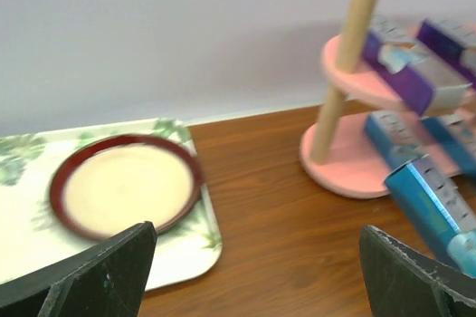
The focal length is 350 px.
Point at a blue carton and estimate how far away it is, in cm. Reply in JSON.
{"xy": [427, 196], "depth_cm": 35.3}
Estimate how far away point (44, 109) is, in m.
0.55
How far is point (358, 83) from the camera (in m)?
0.43
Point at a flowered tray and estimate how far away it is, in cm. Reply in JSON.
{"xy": [25, 239], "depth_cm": 43.6}
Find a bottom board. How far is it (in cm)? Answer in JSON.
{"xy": [355, 171], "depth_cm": 56.1}
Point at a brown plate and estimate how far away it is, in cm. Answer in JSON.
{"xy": [61, 177], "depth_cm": 48.5}
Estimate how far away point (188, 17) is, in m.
0.53
